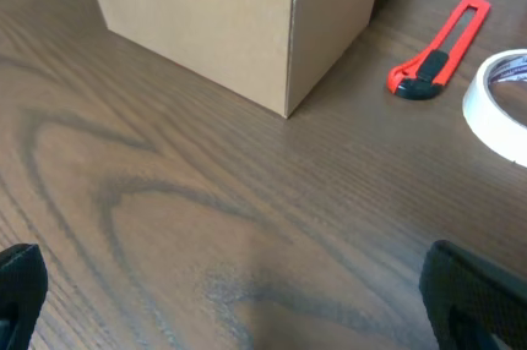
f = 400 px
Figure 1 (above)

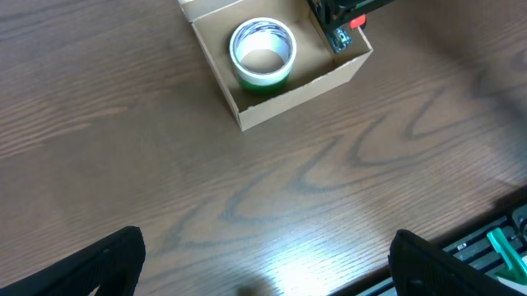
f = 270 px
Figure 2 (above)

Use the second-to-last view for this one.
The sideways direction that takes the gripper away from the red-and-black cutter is left.
